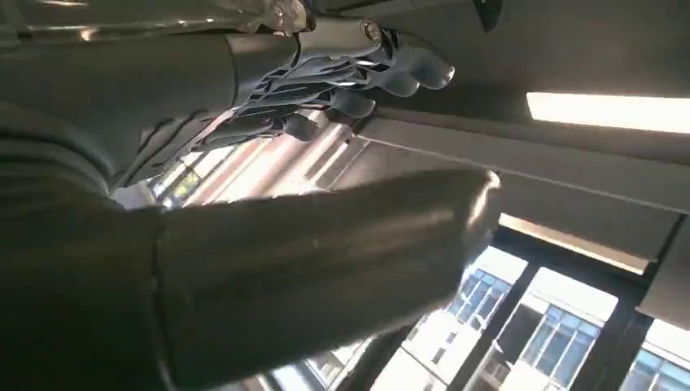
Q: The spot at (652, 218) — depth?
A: Roughly 1844 mm.
